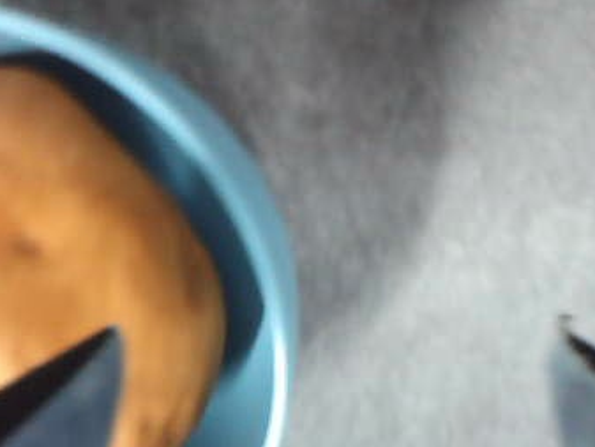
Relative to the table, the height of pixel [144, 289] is 4 centimetres.
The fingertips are 6 centimetres off the table.
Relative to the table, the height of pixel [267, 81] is 0 centimetres.
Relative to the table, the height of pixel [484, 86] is 0 centimetres.
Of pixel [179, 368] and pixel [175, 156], pixel [179, 368] is higher.
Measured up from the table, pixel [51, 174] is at 5 centimetres.
